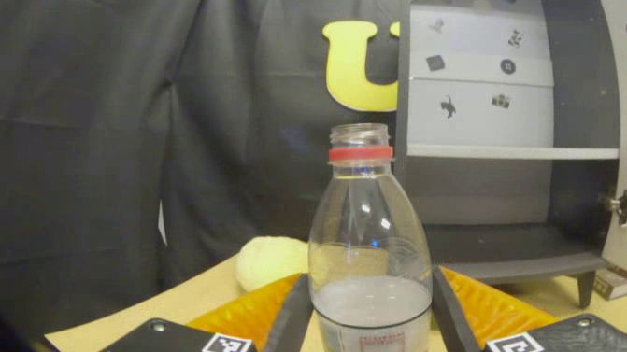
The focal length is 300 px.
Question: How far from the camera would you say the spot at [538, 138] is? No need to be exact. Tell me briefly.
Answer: The camera is separated from the spot at [538, 138] by 56 centimetres.

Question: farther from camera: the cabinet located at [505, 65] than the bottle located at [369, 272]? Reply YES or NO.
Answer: YES

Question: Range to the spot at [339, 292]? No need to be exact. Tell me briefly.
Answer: The depth of the spot at [339, 292] is 12 centimetres.

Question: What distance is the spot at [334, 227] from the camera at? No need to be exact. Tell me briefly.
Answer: Seen from the camera, the spot at [334, 227] lies at a depth of 13 centimetres.

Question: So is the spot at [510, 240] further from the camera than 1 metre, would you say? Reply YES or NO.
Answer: NO

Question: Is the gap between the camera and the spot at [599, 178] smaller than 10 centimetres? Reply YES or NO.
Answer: NO

